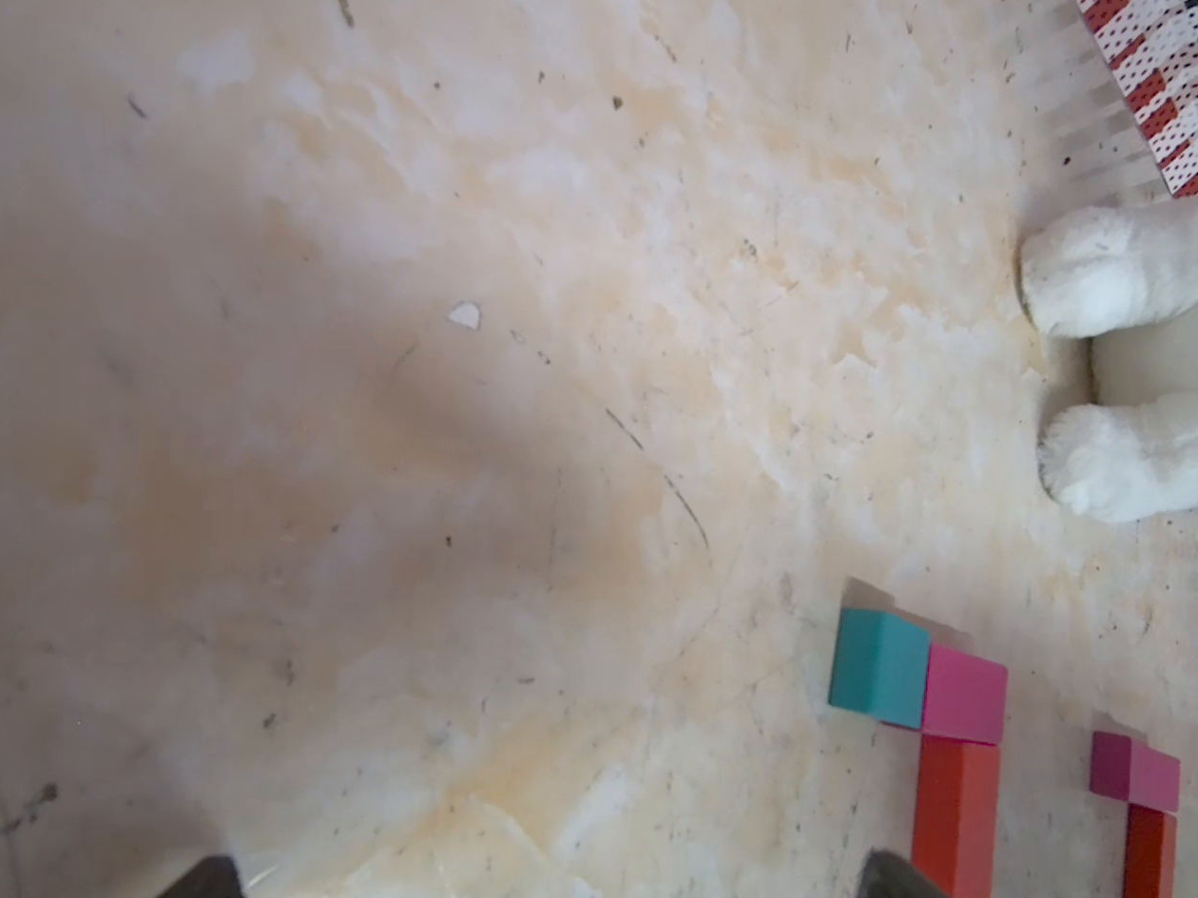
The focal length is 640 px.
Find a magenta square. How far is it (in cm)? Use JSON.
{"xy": [963, 709], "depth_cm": 22.3}
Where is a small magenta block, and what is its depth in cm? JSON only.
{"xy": [1134, 776], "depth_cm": 32.1}
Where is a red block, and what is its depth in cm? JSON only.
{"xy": [956, 780], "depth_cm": 22.3}
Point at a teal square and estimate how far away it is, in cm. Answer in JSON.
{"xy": [880, 658], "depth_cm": 19.4}
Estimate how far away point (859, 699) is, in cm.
19.5
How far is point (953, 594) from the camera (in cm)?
24.9
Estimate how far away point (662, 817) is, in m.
0.162
